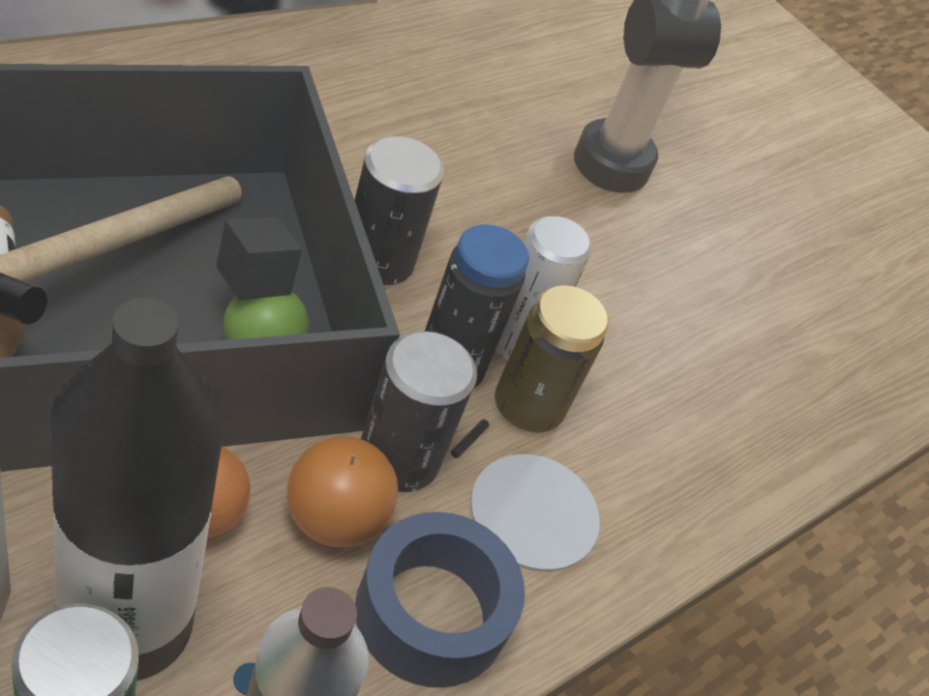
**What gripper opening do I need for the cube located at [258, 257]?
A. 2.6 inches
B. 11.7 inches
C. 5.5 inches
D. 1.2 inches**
A. 2.6 inches

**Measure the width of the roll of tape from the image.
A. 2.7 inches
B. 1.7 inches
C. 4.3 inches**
C. 4.3 inches

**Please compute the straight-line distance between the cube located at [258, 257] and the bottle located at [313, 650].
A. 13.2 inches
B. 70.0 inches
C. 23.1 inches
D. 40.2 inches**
A. 13.2 inches

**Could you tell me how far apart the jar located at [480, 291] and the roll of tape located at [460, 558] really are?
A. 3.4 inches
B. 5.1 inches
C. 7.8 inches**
C. 7.8 inches

